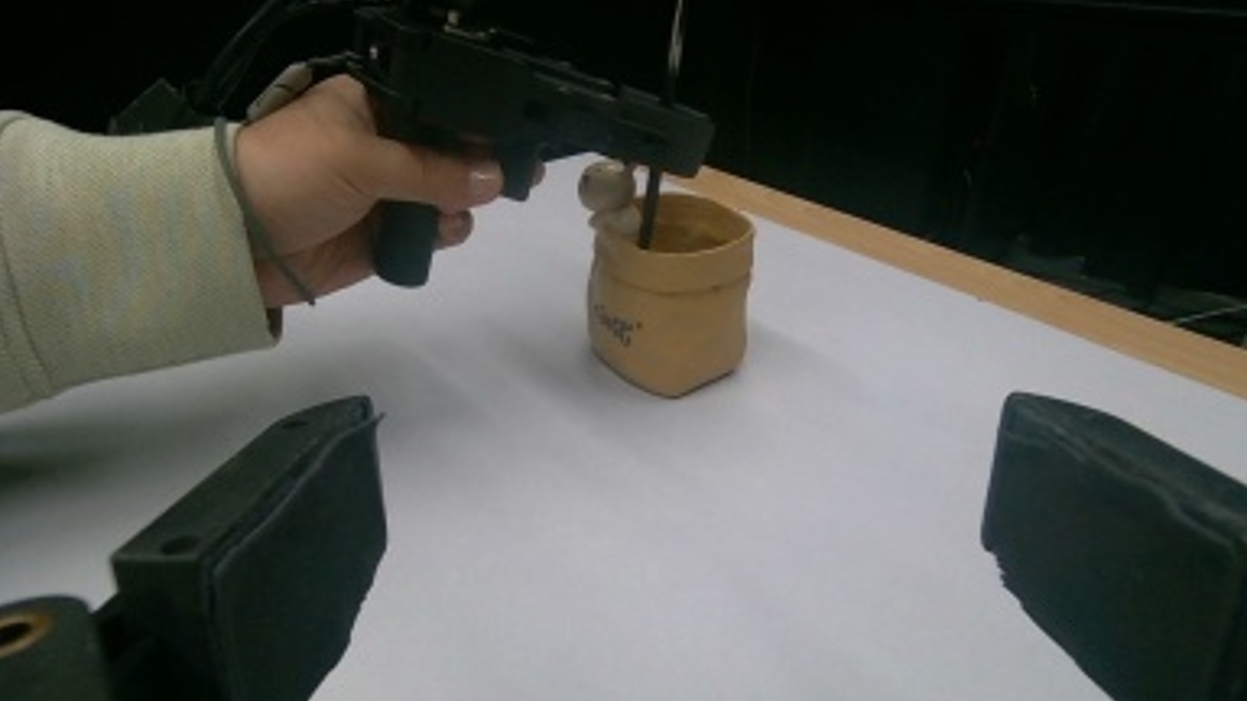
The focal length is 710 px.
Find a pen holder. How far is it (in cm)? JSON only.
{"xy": [670, 290], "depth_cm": 31.2}
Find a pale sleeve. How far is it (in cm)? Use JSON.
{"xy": [92, 261], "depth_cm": 24.8}
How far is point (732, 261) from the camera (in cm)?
31.2
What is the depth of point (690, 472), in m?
0.30
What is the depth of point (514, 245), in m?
0.50
